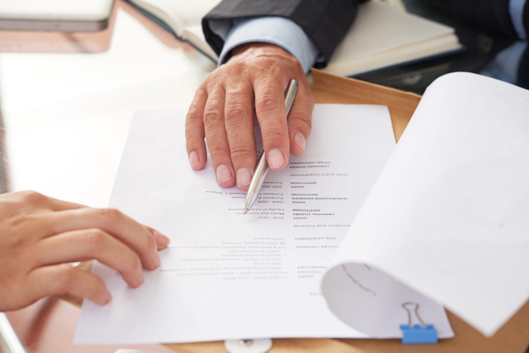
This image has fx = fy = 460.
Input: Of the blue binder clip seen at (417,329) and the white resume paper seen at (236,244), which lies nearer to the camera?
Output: The blue binder clip is closer.
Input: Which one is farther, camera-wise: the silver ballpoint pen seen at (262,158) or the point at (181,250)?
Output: That would be the silver ballpoint pen seen at (262,158).
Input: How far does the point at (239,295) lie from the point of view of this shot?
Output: I'd say 31.9 centimeters.
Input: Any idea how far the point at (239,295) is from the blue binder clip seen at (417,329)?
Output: Just about 12.0 centimeters.
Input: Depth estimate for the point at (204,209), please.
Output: Somewhere near 37.8 centimeters.
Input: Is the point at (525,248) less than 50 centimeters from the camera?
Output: yes
